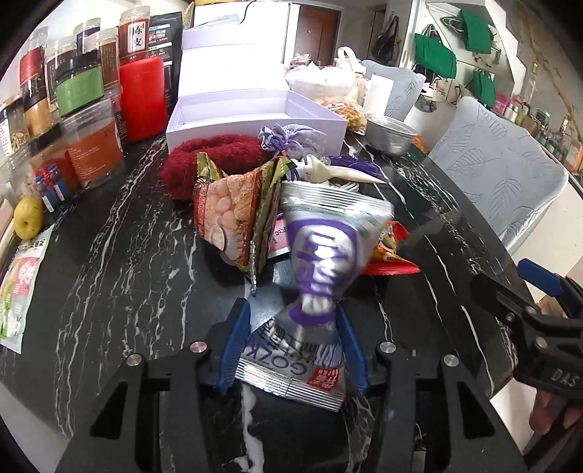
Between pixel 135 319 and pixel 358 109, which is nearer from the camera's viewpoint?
pixel 135 319

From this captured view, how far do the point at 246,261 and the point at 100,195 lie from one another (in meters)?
0.228

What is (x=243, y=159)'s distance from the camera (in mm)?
181

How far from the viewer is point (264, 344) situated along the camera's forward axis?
0.113m

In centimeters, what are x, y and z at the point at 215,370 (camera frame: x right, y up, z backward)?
(-2.5, -4.2, -6.4)

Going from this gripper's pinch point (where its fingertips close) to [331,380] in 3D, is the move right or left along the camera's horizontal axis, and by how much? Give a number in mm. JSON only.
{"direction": "right", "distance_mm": 23}

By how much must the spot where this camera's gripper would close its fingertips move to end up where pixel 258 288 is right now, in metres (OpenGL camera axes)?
(-0.021, 0.007, -0.016)

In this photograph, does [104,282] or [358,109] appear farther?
[358,109]

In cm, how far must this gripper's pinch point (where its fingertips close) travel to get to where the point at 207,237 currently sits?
6.5

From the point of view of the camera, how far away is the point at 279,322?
10.9cm

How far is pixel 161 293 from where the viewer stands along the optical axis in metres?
0.133

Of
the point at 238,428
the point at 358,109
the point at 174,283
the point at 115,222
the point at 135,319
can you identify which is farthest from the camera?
the point at 358,109

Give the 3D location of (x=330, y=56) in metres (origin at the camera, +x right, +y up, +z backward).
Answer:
(0.673, 3.181, -2.709)

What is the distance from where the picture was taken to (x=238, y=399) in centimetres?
9.8

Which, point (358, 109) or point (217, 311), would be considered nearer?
point (217, 311)

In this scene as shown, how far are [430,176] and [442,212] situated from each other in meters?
0.108

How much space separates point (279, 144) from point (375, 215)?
120 mm

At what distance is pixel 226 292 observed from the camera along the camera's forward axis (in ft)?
0.465

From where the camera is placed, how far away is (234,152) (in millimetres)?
177

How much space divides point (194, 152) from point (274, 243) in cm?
11.1

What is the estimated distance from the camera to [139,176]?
0.737 feet

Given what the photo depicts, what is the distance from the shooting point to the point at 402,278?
0.163 metres

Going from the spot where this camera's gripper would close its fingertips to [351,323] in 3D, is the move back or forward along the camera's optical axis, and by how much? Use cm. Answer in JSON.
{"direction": "back", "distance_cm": 4.3}

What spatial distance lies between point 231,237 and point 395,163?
0.306 metres

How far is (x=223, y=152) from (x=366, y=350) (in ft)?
0.585

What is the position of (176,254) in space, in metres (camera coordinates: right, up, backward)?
(-0.088, -0.006, -0.157)

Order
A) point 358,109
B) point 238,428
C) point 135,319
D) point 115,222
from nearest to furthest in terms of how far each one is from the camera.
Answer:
point 238,428
point 135,319
point 115,222
point 358,109
